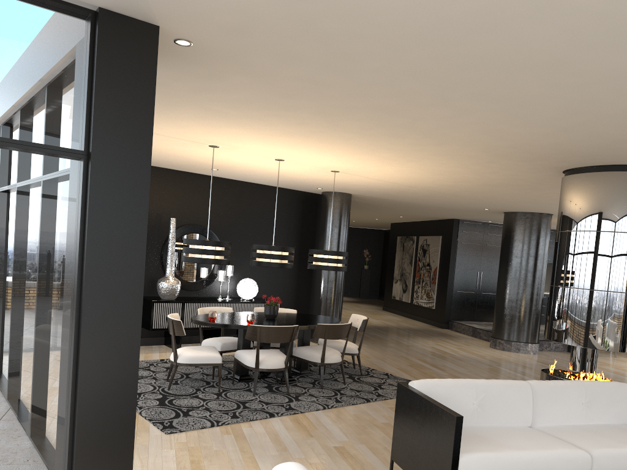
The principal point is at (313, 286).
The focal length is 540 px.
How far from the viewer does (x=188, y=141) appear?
234 inches

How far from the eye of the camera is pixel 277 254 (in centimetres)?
652

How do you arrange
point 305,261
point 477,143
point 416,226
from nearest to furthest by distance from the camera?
point 477,143
point 305,261
point 416,226

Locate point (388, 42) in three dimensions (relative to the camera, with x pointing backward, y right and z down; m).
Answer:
(-2.76, 0.38, -1.25)

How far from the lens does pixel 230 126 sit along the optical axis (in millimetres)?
5022

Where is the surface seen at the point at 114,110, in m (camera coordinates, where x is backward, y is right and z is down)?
(-2.69, -0.99, -0.88)

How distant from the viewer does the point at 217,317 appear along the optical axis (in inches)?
255

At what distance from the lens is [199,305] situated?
815 cm

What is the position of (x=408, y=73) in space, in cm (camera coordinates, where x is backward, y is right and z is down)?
(-320, 56, -126)

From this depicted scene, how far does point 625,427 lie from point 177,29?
415 cm

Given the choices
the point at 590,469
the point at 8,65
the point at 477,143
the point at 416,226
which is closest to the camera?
the point at 8,65

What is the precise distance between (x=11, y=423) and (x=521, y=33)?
3.09 meters

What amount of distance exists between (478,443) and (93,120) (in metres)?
2.91

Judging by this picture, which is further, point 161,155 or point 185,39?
point 161,155

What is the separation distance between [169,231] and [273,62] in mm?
5160

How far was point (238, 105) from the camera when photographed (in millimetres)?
4234

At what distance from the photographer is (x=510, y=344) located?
1059cm

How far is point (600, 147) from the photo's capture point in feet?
15.2

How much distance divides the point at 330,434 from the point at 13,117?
3.56 meters

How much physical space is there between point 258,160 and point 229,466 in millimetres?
4024

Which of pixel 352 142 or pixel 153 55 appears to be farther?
pixel 352 142

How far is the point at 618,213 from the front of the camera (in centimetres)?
531

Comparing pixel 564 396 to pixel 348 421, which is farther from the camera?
pixel 348 421
